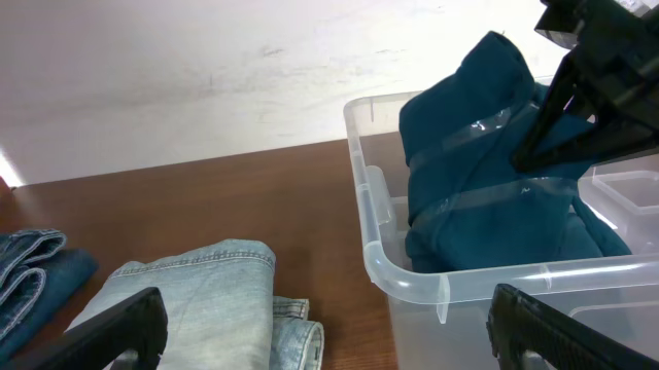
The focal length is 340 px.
Query: The garment at pixel (44, 271) vs the cloth at pixel (239, 329), closer to tool tip?
Result: It would be the cloth.
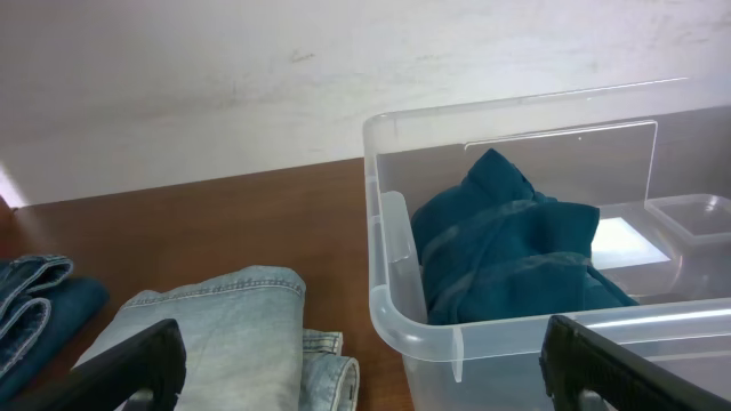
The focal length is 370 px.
Query: The cloth at pixel (504, 239) vs the garment at pixel (49, 304), closer to tool tip?
Result: It would be the cloth.
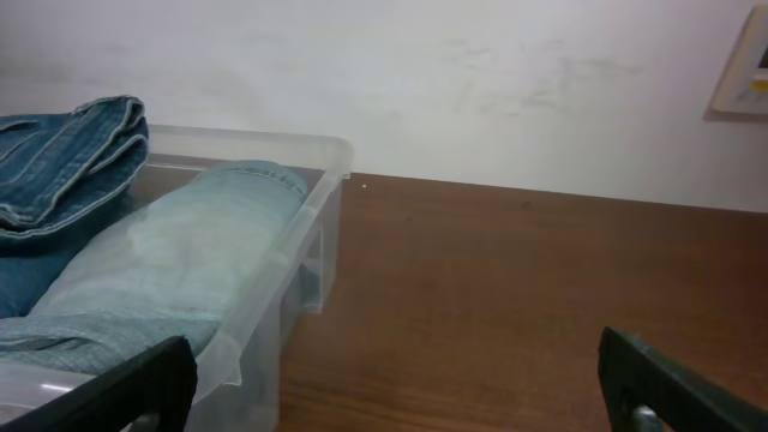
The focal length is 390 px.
Query: The container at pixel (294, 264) vs the denim at pixel (73, 155), closer to tool tip?
Result: It would be the container.
